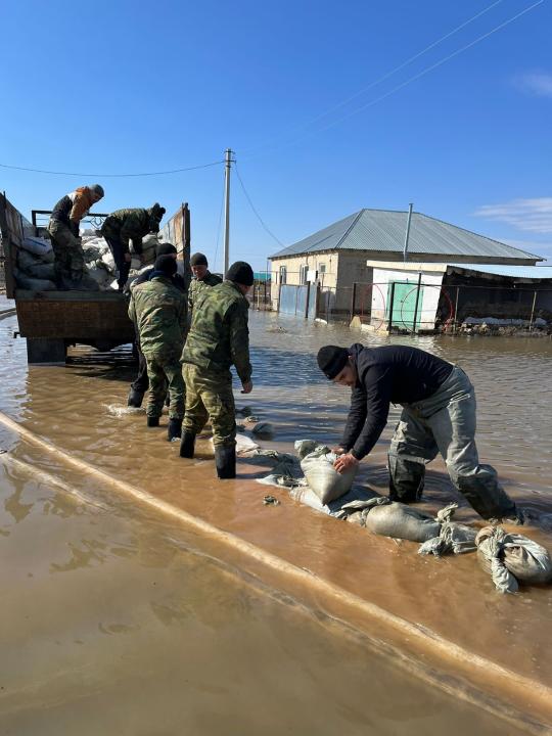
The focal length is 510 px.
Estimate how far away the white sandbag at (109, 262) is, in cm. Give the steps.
Opposite edges: (102, 254), (115, 274)
True span ≈ 36.4 cm
Span in the image = √((115 − 102)² + (274 − 254)²) = 24 px
Distance = focal length × true span ÷ span in the image = 510 × 36.4 ÷ 24 = 773.5 cm
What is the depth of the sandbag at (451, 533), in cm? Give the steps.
Opposite edges: (419, 546), (476, 546)
True span ≈ 30.2 cm
Span in the image = 476 − 419 = 57 px
Distance = focal length × true span ÷ span in the image = 510 × 30.2 ÷ 57 = 270.2 cm
